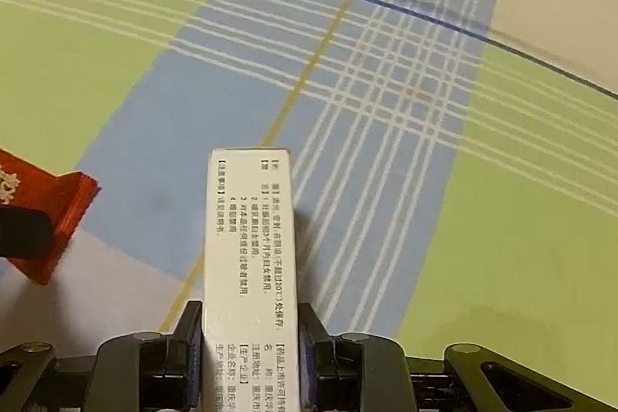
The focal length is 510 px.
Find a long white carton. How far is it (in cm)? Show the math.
Pixel: (253, 267)
Endpoints: (203, 302), (297, 302)
Span in pixels = 297 - 203 = 94 px
Physical span ≈ 2.3 cm
Distance = focal length × physical span / span in pixels = 510 × 2.3 / 94 = 12.5 cm
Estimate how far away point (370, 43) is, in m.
0.236
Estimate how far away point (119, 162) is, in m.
0.212
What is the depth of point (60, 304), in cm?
18.4
